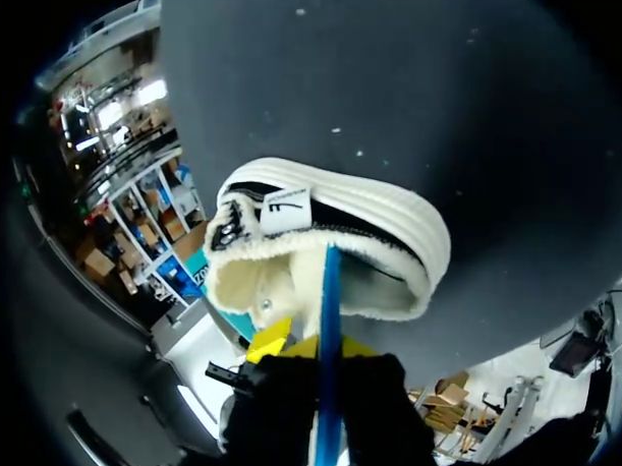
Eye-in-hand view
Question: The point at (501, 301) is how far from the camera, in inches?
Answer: 3.9 inches

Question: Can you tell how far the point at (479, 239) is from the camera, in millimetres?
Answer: 98 millimetres

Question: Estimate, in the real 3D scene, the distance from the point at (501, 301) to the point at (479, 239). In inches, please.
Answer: 2.2 inches

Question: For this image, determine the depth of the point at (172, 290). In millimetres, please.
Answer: 2903 millimetres

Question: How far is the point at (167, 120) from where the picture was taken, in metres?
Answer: 2.444 metres

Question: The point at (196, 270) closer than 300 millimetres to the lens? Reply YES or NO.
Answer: NO

